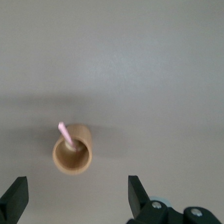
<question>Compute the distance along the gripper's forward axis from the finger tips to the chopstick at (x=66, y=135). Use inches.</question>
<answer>8.5</answer>
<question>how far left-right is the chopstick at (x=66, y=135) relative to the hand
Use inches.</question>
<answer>left: 1.4</answer>
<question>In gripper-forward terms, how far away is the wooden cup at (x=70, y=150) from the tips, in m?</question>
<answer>0.330</answer>
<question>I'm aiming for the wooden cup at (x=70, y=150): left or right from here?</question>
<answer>left</answer>
